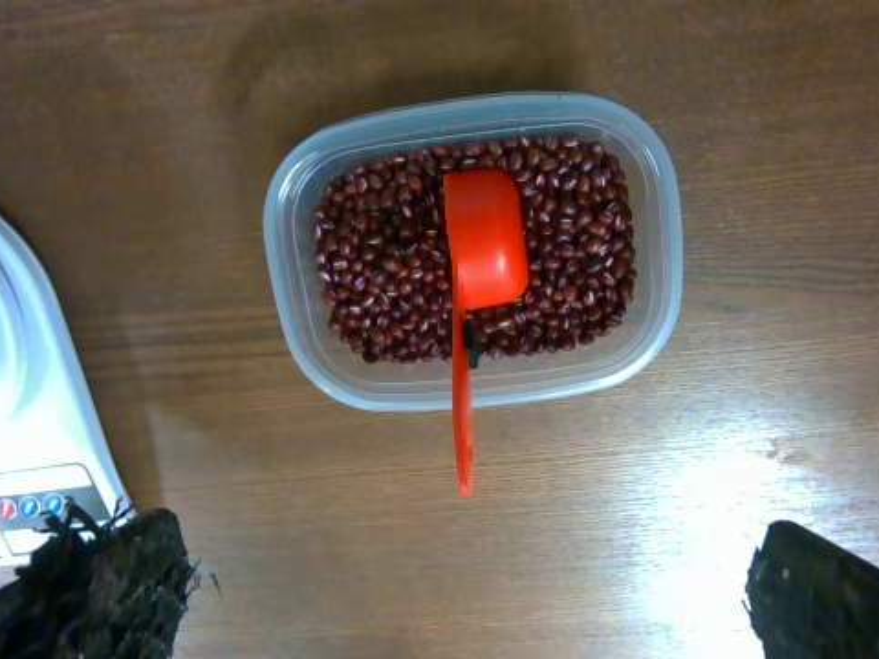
If an object at the centre and the white digital scale seen at (2,456) were listed from right to left, would the white digital scale seen at (2,456) be listed after or before the centre object? -> After
Would pulling the white digital scale seen at (2,456) to the right bring it closer to the centre of the photo? -> Yes
